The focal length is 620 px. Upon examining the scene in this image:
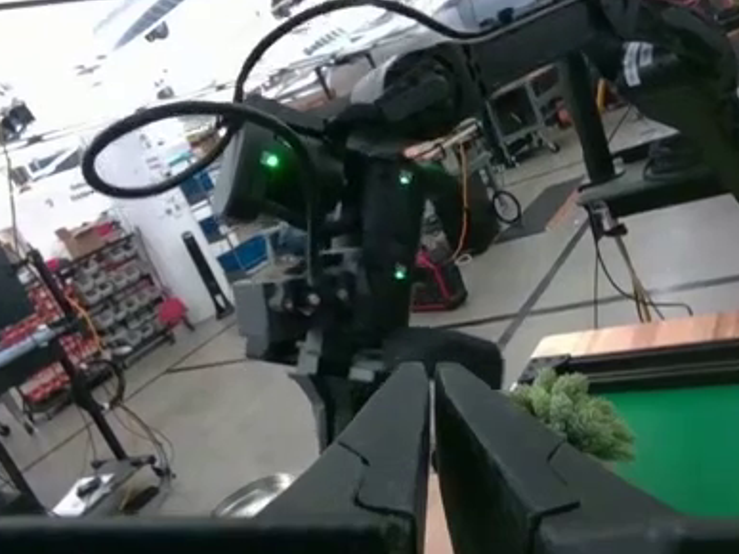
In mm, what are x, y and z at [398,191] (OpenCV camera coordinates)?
(18, -52, 382)

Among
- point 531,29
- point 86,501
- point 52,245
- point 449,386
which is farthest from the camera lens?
point 52,245

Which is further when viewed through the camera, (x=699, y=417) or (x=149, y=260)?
(x=149, y=260)

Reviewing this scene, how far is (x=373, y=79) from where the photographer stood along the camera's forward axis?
0.39 metres

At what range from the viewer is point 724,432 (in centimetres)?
62.3

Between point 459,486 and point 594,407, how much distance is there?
0.51 metres

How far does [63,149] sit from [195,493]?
11.470ft

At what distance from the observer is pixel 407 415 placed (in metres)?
0.08

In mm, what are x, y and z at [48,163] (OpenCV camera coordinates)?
(-2711, -960, 5222)

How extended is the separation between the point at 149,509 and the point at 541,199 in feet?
13.39

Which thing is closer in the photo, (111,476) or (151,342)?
(111,476)

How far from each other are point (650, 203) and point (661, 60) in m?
0.70

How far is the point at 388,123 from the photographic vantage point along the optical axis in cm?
37.1

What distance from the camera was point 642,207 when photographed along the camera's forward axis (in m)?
1.13

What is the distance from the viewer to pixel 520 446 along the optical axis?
2.85 inches

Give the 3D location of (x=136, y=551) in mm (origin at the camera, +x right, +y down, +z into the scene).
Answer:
(-13, 16, 35)

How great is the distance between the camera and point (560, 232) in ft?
15.28

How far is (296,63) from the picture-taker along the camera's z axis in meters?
5.93

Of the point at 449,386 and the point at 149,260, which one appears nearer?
the point at 449,386

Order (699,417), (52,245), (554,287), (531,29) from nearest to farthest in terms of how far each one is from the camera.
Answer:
1. (531,29)
2. (699,417)
3. (554,287)
4. (52,245)

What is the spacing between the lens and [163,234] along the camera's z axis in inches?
232.65

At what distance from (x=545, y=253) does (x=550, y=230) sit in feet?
1.83

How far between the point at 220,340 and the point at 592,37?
554.6 centimetres
